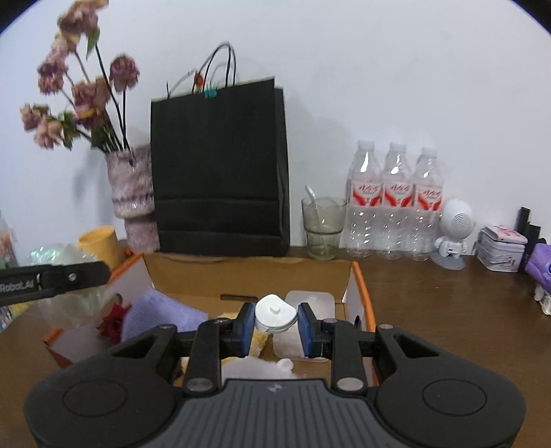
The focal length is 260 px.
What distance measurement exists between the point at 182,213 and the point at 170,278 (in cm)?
14.0

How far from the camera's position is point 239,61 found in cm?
42.5

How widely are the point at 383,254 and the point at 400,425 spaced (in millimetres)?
497

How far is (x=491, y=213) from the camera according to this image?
434 millimetres

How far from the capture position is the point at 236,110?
1.222 feet

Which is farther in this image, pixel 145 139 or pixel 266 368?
pixel 145 139

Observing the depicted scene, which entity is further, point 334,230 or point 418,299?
point 334,230

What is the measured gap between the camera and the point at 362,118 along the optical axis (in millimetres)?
432

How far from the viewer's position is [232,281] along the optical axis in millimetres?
372

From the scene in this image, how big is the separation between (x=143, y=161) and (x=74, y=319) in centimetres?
42.5

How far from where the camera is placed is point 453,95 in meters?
0.357

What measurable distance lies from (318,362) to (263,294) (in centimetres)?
13.9

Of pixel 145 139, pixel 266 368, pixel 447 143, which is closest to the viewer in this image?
pixel 266 368

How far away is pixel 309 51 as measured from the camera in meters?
0.391

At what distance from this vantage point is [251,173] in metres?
0.407

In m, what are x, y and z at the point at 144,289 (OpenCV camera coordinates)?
(-0.217, 0.068, 0.379)

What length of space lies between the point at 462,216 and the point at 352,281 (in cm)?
28.9

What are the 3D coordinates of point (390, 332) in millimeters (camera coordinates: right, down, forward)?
(42, 31, 84)

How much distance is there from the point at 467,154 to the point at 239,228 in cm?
49.9

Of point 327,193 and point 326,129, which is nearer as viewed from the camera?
point 326,129

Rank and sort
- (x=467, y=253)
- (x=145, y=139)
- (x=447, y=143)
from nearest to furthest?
1. (x=447, y=143)
2. (x=467, y=253)
3. (x=145, y=139)

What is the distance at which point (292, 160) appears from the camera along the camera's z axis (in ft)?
1.642

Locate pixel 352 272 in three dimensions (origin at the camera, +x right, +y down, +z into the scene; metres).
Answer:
(0.101, 0.032, 0.331)
